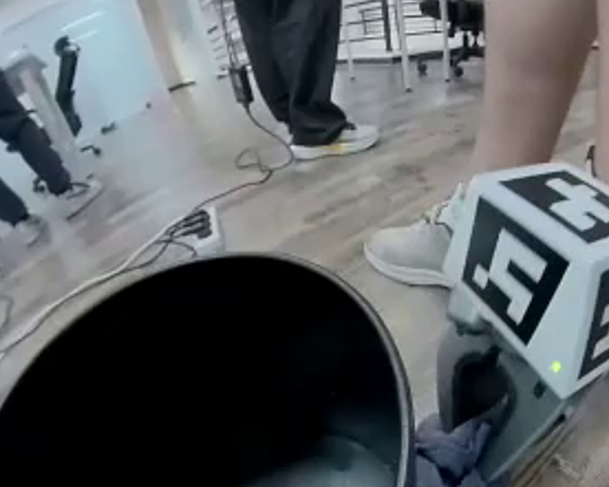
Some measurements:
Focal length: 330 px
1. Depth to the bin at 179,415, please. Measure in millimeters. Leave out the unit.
211
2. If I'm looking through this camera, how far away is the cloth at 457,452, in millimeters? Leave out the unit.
165
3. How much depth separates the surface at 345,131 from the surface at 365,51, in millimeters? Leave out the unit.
1813
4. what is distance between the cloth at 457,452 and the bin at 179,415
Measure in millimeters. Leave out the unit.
192
